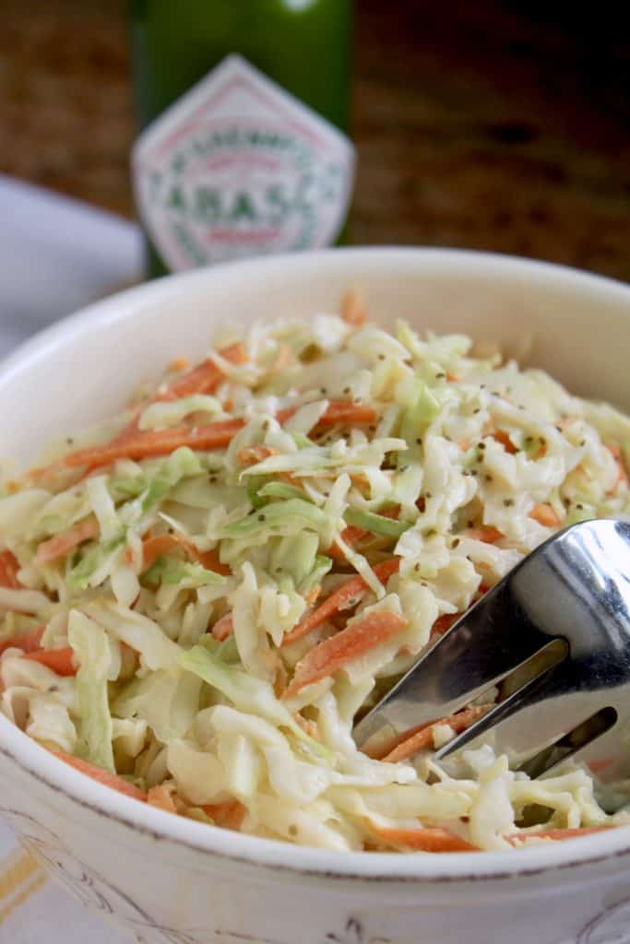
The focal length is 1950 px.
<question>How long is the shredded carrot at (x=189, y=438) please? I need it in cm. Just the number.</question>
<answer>5.0</answer>
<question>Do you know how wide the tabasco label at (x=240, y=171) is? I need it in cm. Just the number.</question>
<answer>4.1</answer>
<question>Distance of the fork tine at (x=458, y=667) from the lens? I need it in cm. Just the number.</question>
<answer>25.4</answer>
